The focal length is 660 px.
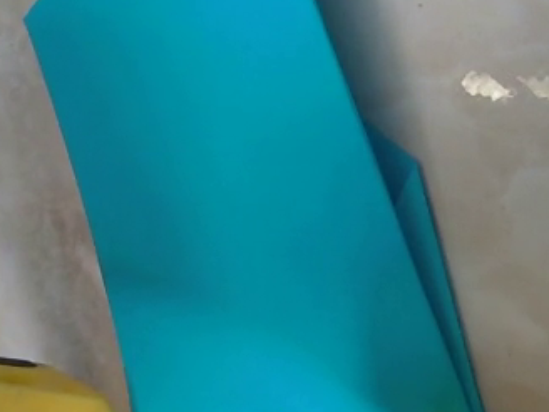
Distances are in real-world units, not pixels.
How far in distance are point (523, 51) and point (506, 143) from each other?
1.1 centimetres

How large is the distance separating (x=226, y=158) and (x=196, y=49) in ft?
0.060

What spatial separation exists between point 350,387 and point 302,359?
11 mm

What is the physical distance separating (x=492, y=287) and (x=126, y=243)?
0.083 metres

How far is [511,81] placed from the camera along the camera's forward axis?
75 mm

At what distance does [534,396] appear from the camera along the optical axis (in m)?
0.079

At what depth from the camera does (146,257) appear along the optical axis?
135mm

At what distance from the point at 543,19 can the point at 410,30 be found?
0.062 ft

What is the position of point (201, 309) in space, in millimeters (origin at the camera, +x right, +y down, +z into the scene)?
(-13, 19, 126)

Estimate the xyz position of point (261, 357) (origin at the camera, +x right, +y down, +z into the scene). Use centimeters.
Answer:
(-0.2, 2.6, 11.5)

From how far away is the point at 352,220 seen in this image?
0.093 meters

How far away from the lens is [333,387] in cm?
10.4

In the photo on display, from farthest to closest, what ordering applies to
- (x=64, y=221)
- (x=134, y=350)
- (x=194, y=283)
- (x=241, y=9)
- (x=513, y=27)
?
1. (x=64, y=221)
2. (x=134, y=350)
3. (x=194, y=283)
4. (x=241, y=9)
5. (x=513, y=27)

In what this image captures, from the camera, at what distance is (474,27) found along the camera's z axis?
0.253ft

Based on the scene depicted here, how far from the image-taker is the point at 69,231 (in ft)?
0.591

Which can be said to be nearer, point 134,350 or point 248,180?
point 248,180

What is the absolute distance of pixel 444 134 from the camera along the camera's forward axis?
3.28 inches

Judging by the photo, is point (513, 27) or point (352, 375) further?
point (352, 375)

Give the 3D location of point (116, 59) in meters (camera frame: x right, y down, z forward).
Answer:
(-0.029, -0.027, 0.126)

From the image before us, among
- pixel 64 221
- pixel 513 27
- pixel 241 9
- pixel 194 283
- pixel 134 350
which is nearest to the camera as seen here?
pixel 513 27

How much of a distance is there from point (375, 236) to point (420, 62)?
0.024m

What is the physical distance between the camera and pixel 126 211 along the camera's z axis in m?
0.137

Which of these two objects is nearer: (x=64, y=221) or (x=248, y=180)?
(x=248, y=180)
